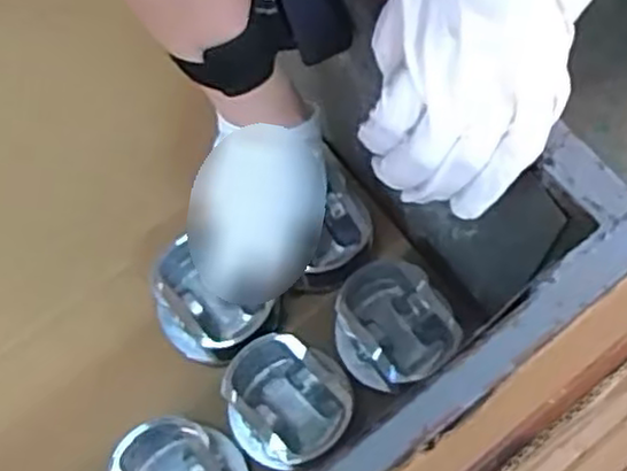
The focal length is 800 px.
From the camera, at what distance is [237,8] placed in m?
0.459

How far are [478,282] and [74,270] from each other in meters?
0.326

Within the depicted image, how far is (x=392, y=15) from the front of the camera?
40.2 cm

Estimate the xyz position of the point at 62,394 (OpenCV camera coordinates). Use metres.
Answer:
(-0.195, 0.124, 0.624)

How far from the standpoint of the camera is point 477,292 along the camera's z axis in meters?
0.590

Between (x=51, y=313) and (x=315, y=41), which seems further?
(x=51, y=313)

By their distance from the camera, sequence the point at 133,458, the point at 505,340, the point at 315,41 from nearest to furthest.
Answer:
1. the point at 505,340
2. the point at 315,41
3. the point at 133,458

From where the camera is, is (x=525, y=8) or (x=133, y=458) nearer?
(x=525, y=8)

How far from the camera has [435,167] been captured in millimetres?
389

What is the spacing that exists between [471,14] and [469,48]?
0.017 m

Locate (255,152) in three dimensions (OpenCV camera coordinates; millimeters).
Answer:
(-38, -55, 535)

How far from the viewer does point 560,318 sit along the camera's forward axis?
0.369 m

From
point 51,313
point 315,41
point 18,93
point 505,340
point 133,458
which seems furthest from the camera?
point 18,93

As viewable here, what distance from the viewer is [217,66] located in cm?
46.6

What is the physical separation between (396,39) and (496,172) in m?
0.081

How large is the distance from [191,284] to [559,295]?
0.341 m

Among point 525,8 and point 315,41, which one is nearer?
point 525,8

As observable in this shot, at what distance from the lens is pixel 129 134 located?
69.4cm

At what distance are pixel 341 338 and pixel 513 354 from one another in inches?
10.12

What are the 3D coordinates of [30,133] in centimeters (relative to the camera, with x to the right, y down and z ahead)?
(-24.1, -8.6, 70.0)

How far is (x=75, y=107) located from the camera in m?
0.704

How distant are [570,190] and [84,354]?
1.360 ft

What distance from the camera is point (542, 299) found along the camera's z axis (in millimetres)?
368
